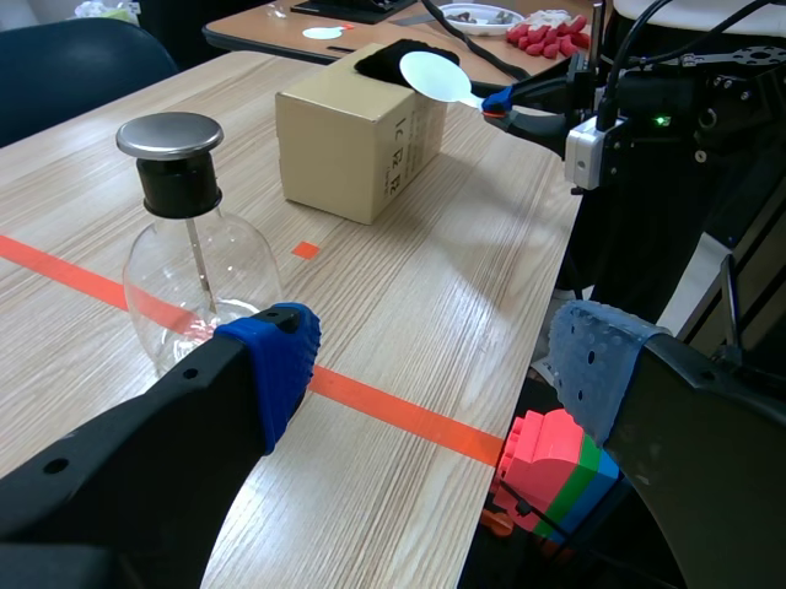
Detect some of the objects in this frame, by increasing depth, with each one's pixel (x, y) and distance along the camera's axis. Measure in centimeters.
- colorful plastic block: [540, 454], 24.5 cm
- glass jar: [197, 269], 26.5 cm
- cardboard box: [351, 142], 40.4 cm
- black cloth: [383, 65], 44.9 cm
- blue chair: [50, 75], 60.1 cm
- red strawberry: [550, 50], 83.9 cm
- red strawberry: [566, 47], 84.2 cm
- red strawberry: [537, 36], 84.9 cm
- red strawberry: [577, 23], 85.8 cm
- red strawberry: [580, 39], 86.9 cm
- red strawberry: [513, 36], 87.7 cm

